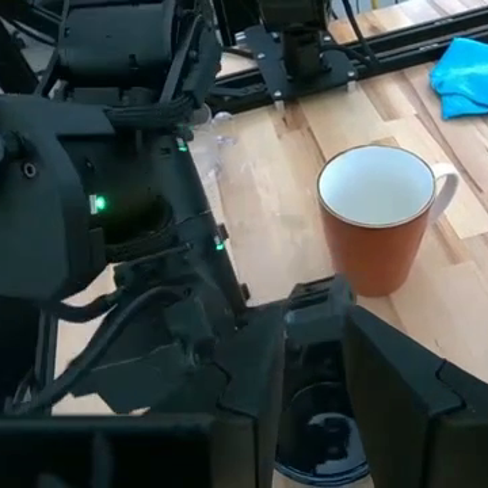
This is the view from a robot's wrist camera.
Which direction in the picture, right or left, would the handle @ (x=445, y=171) travel if it were pushed directly away from the gripper?
Right.
Was the camera aimed too far left to have the mug centred?
Yes.
